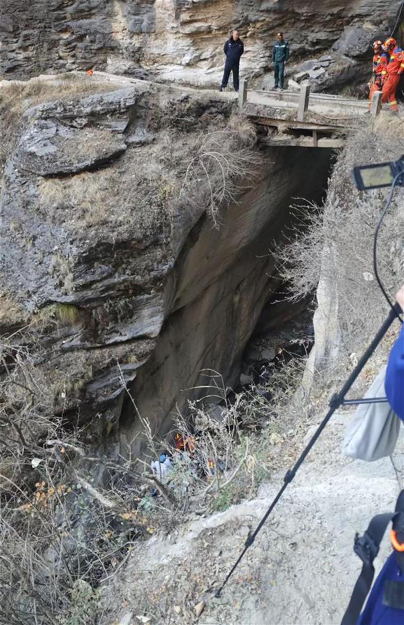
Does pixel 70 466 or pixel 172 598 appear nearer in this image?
pixel 172 598

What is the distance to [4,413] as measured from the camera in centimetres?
743

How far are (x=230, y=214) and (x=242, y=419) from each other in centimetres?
433

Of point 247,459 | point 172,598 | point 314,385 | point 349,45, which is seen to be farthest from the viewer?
point 349,45

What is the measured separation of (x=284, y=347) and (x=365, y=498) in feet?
34.7

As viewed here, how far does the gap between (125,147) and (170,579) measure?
301 inches

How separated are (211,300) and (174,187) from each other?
3569 mm

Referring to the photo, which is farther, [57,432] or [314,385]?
[57,432]

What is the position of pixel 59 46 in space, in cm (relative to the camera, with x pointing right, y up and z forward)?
(-338, 629, 1186)

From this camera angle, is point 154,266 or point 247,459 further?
point 154,266

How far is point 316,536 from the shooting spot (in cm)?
355

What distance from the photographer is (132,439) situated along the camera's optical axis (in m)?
9.82

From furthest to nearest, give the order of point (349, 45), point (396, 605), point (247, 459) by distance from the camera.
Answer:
point (349, 45) > point (247, 459) > point (396, 605)

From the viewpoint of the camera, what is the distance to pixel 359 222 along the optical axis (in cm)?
782

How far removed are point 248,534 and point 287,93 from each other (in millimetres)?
9103

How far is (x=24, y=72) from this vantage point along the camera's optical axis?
1195 centimetres

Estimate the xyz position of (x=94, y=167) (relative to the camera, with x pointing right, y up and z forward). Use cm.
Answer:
(-195, 265, 913)

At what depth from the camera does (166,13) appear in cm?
1116

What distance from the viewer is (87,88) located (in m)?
10.1

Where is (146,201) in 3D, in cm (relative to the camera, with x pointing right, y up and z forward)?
(-97, 195, 884)

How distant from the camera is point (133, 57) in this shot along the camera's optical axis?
11930mm

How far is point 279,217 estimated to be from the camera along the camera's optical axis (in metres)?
12.6

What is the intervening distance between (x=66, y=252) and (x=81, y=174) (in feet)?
5.16
